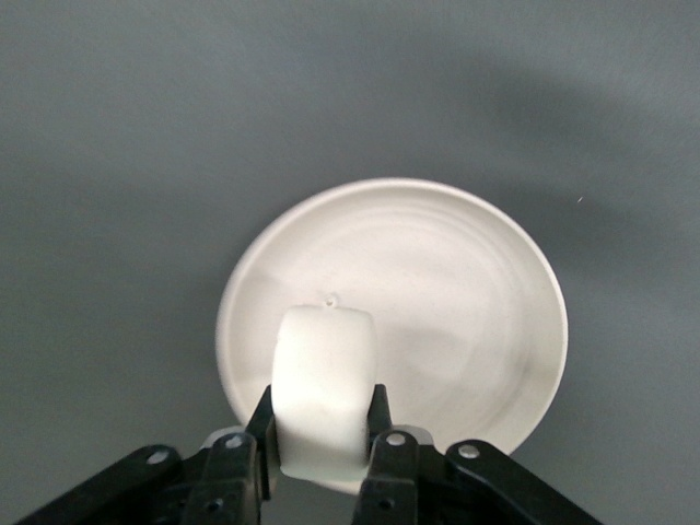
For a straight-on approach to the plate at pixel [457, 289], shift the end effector 74 millimeters right and 40 millimeters up.
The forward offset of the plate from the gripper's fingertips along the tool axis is 101 millimeters.
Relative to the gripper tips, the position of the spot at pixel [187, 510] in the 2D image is lower.
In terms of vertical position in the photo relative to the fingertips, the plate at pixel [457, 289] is further up.
